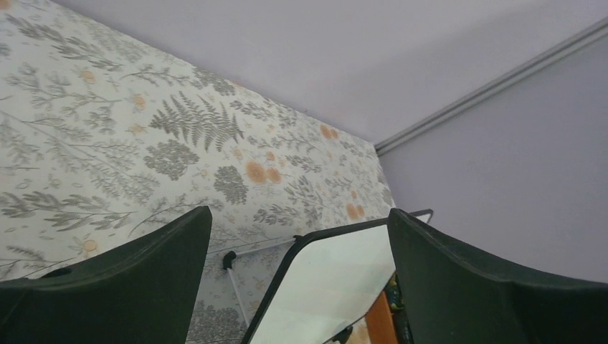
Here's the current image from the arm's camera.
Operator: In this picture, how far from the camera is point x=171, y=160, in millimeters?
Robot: 388 mm
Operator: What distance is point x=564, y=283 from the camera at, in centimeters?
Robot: 5.9 cm
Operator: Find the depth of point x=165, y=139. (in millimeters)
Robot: 396 mm
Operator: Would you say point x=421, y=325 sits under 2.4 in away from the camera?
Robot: no
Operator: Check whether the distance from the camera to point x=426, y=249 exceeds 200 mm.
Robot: no
